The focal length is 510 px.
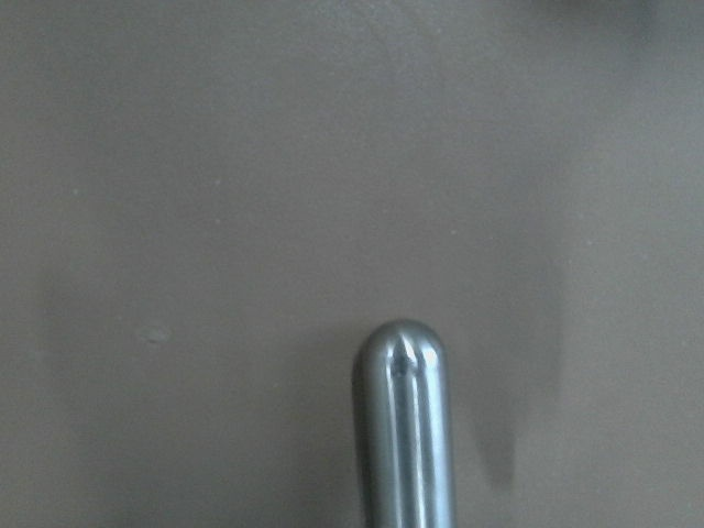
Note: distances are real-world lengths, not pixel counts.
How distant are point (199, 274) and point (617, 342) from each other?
135 millimetres

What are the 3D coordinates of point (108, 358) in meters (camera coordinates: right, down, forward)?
(-0.073, 0.028, 0.151)

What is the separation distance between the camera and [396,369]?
14.9cm

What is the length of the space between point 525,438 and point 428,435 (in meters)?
0.039

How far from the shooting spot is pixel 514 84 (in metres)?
0.155

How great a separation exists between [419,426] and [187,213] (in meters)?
0.092

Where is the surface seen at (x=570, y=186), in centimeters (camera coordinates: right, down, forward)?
(6.8, -2.4, 16.0)

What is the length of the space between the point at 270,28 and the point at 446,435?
0.132m

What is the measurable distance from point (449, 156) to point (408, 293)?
4.4 cm

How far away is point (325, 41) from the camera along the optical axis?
149mm

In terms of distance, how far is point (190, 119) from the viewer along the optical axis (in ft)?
0.483

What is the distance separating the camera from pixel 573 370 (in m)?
0.166

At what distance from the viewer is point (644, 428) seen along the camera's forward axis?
17.0cm

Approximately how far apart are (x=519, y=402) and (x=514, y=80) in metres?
0.101

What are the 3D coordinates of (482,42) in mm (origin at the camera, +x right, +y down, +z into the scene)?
(39, -66, 153)

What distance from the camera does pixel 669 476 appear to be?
0.172m

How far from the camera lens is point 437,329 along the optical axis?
0.523 feet

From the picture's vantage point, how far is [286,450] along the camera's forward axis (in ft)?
0.511
